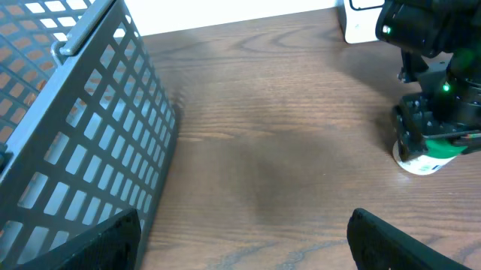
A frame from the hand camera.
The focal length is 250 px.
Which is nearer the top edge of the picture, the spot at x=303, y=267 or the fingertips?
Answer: The fingertips are nearer the top of the picture than the spot at x=303, y=267.
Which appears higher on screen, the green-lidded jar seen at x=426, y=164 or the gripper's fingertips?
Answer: In the picture, the green-lidded jar seen at x=426, y=164 appears higher than the gripper's fingertips.
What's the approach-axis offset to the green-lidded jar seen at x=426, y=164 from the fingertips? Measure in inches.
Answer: Along where the gripper points, the separation between its tips and the green-lidded jar seen at x=426, y=164 is 8 inches.
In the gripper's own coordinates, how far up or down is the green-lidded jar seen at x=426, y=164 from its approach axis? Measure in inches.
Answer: The up/down offset of the green-lidded jar seen at x=426, y=164 from the tool axis, in the tool frame, is 4 inches down.
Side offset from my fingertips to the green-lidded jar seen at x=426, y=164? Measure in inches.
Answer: The sideways correction needed to align the end effector with the green-lidded jar seen at x=426, y=164 is 10 inches right.
